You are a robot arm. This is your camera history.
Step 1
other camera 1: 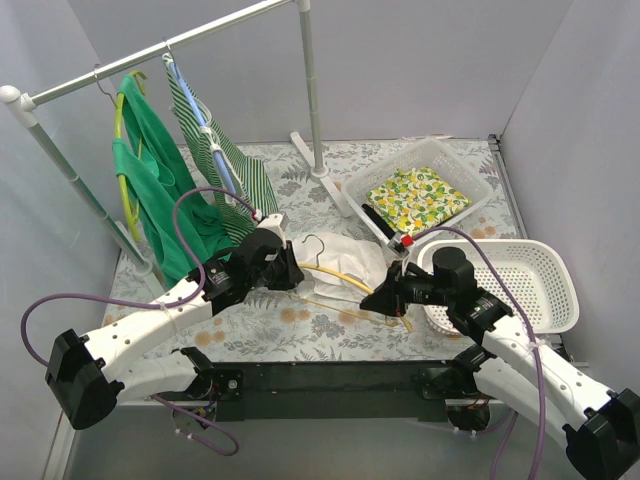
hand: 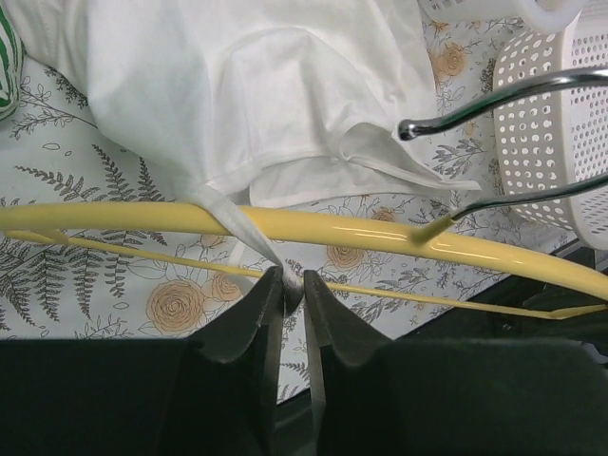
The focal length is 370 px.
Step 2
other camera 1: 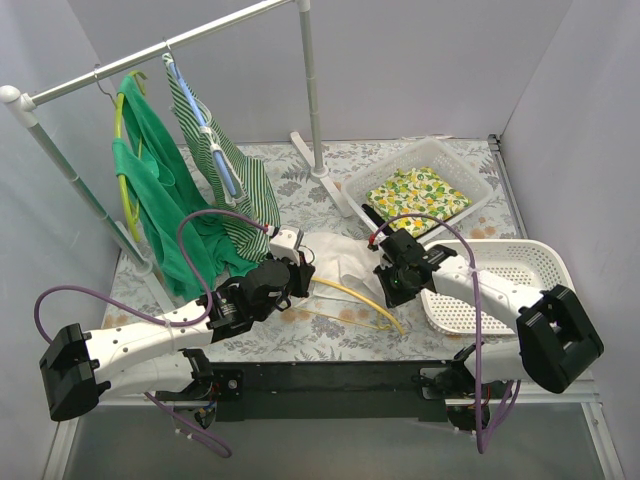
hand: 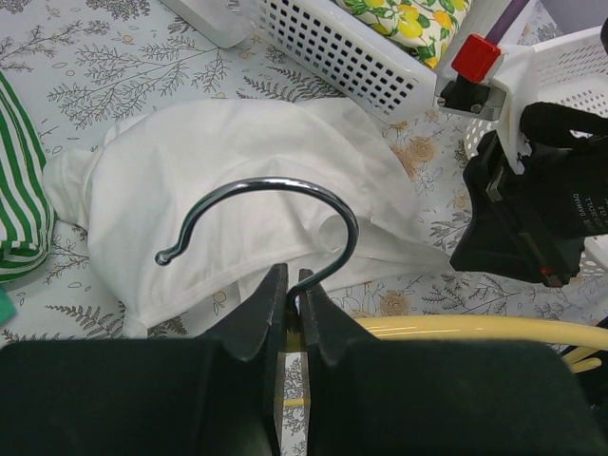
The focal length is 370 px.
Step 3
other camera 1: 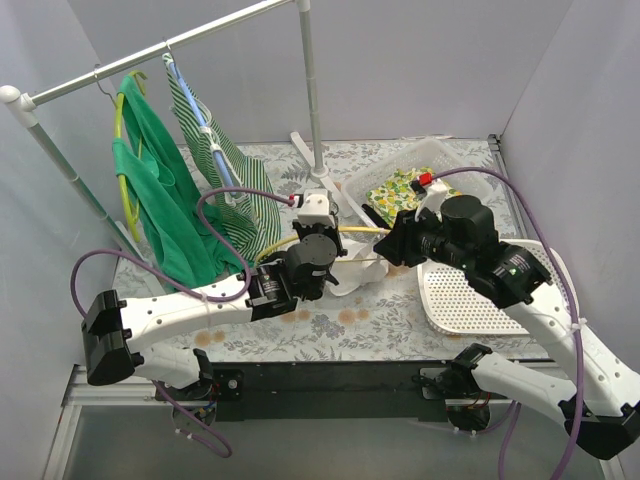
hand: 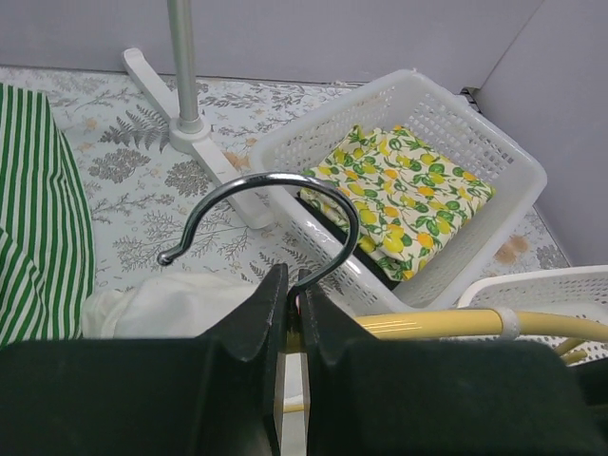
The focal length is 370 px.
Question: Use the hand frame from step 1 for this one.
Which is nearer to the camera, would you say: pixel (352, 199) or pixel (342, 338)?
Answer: pixel (342, 338)

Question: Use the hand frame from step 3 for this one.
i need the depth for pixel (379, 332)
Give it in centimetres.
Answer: 14.3

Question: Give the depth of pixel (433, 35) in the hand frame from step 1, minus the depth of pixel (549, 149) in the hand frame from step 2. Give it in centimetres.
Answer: 12.1

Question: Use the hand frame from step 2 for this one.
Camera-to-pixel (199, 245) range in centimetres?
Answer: 26.8

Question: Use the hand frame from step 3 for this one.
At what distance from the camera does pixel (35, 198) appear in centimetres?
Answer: 38.6

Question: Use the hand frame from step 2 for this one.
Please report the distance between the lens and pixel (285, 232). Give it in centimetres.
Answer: 30.8

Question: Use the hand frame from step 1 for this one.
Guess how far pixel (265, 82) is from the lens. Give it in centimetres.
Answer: 25.0

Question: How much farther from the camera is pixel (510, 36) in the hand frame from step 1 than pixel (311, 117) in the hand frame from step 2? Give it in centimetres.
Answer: 5.7

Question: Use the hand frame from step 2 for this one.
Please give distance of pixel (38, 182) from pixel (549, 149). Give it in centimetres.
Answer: 34.6

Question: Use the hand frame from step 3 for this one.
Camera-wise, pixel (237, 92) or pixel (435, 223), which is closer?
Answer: pixel (435, 223)

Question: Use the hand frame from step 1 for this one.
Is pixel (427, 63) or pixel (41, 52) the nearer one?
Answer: pixel (41, 52)

